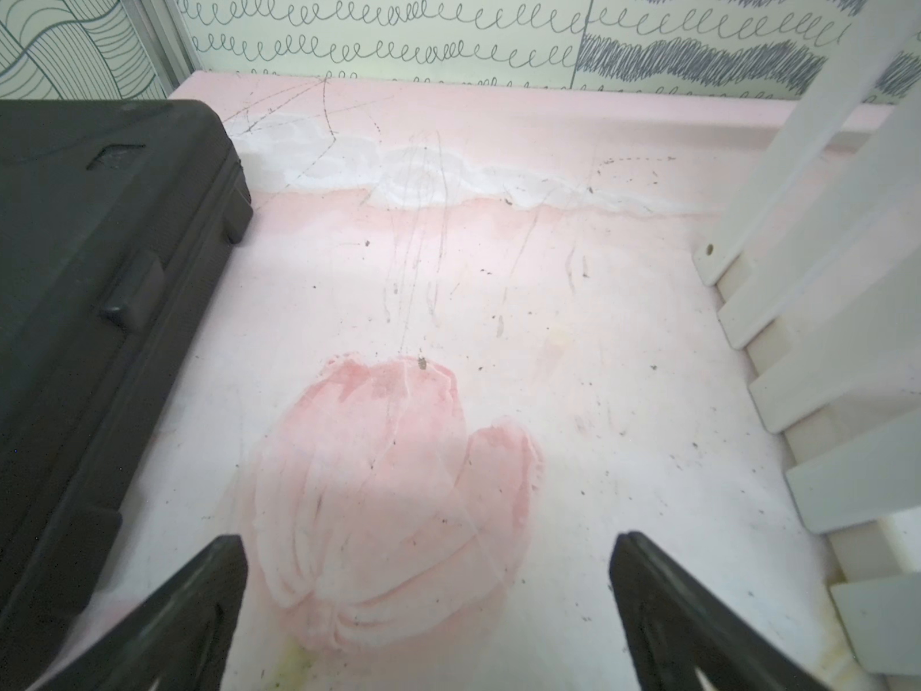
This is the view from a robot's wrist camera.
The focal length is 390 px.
Does the end effector need a leftward or rightward shift to align with the black case at 65,217?
left

Need the vertical delta between the gripper's pointing axis and the black case at 65,217 in end-effector coordinates. Answer in centimeters.
up by 6.0

From the camera, how far is the black case at 65,217 (centimeters)? Just the number.
14.6

